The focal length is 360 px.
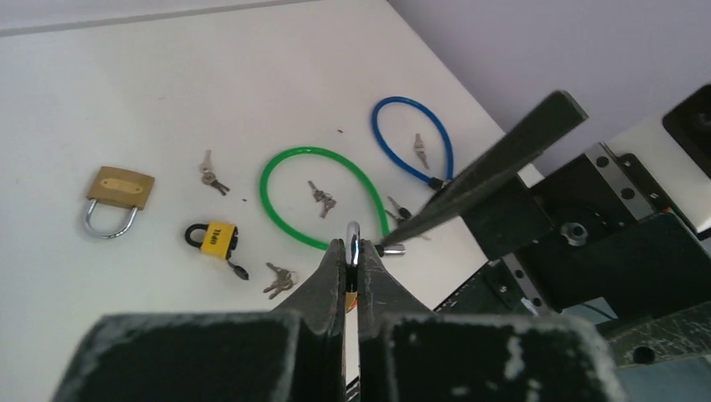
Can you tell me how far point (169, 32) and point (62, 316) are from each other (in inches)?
19.98

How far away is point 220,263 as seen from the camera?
0.491m

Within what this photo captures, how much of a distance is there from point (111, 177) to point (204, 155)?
0.128m

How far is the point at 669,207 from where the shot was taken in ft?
0.588

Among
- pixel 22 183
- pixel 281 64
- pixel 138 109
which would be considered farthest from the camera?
pixel 281 64

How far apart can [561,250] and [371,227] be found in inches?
15.75

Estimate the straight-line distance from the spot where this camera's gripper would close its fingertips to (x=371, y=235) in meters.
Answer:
0.449

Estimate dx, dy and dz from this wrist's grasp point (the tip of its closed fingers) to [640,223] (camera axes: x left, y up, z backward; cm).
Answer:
(-14.2, 0.7, -2.8)

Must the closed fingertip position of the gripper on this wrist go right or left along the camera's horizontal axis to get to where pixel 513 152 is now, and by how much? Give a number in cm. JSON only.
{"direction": "right", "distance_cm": 8.6}

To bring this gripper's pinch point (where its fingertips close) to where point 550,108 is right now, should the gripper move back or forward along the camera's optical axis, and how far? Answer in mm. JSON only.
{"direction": "forward", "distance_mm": 34}

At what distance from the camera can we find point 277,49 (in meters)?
0.729

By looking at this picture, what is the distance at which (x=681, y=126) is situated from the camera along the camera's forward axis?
0.174 metres

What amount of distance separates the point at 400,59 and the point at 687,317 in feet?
2.637

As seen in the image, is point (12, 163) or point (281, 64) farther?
point (281, 64)

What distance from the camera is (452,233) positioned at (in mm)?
659

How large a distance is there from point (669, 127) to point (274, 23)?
75.8cm

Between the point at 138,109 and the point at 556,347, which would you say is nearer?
the point at 556,347

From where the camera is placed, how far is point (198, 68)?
637 millimetres

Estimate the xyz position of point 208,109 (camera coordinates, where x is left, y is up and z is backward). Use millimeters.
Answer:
(250, 157, -602)

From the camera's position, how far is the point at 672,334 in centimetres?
16.3

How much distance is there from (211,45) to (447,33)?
588 mm

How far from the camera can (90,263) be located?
437mm

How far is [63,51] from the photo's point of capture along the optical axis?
56.0 cm

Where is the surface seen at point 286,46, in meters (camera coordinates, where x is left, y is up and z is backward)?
(0.147, 0.324, -0.744)

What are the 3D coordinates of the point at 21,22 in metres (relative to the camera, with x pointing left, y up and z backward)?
(0.518, 0.279, -0.554)

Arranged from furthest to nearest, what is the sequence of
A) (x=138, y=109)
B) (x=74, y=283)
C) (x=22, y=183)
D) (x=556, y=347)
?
1. (x=138, y=109)
2. (x=22, y=183)
3. (x=74, y=283)
4. (x=556, y=347)

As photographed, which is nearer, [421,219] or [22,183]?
[421,219]
